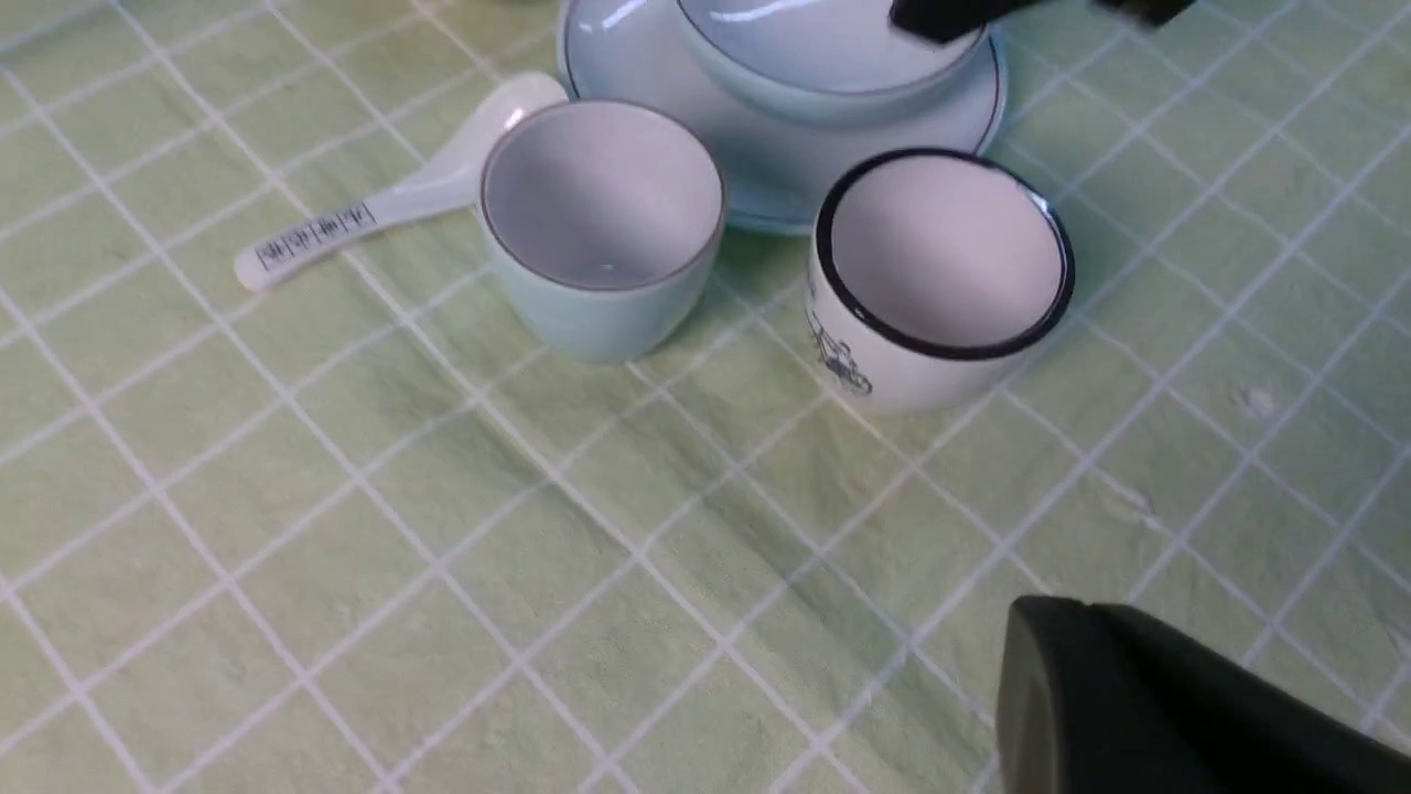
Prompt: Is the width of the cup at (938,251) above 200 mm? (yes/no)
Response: no

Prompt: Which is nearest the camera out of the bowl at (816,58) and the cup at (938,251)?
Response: the cup

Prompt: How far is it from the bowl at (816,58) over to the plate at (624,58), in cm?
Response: about 8.1 cm

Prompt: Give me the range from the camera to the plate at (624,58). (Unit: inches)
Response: about 15.9 in

